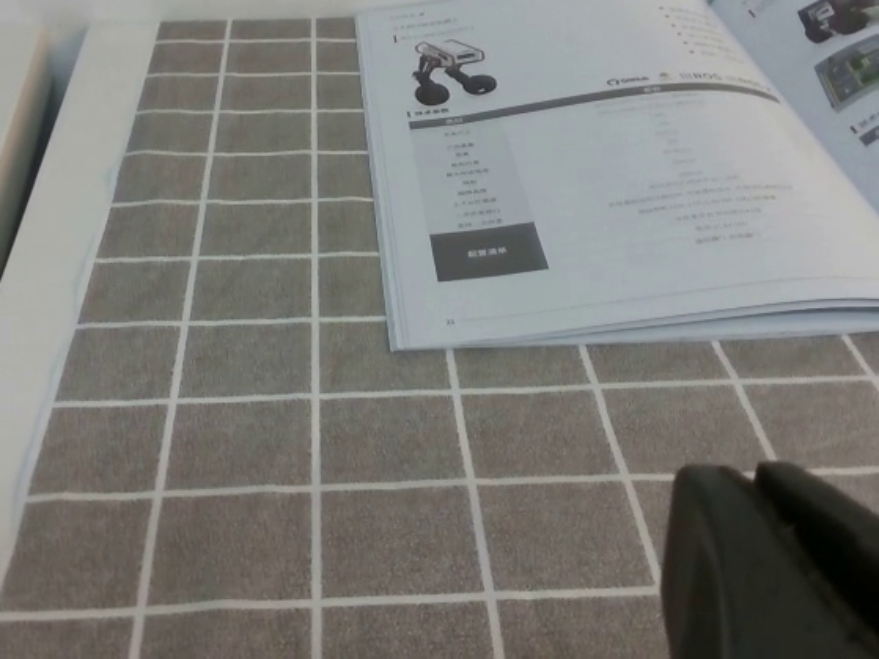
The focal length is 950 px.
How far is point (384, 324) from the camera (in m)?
0.359
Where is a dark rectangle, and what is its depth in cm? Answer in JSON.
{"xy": [518, 249], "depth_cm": 39.0}
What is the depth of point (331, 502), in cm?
29.5
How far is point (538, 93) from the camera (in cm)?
48.6
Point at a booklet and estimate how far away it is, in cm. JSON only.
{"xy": [618, 159], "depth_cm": 43.2}
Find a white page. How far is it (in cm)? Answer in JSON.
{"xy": [824, 69], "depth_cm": 49.4}
